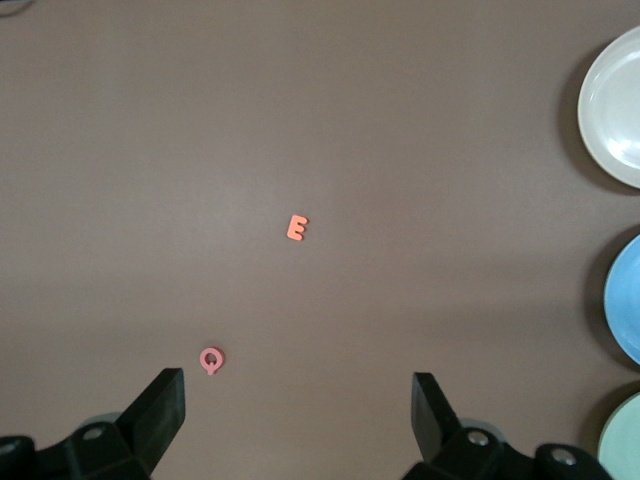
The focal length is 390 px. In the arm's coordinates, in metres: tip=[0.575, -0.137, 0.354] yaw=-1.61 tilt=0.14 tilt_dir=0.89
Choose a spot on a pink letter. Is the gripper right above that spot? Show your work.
Pink letter: pixel (211, 360)
Spot straight below the gripper: (347, 289)
Offset right in the image ≈ -0.194 m
Offset up in the image ≈ -0.101 m
Image right, in the arm's axes = (cos(yaw), sin(yaw)) = (cos(-1.61), sin(-1.61)) = (-0.039, -0.999)
Image up, in the arm's axes = (-sin(yaw), cos(yaw)) = (0.999, -0.039)
Move = offset right × image right + offset up × image up = -0.194 × (-0.039, -0.999) + (-0.101) × (0.999, -0.039) = (-0.093, 0.198) m
Goal = tip + move = (0.575, -0.137) + (-0.093, 0.198) = (0.482, 0.061) m
Distance to move = √((-0.093)² + 0.198²) = 0.219 m
Lined up (within 0.02 m)? 0.219 ≥ 0.02, so no
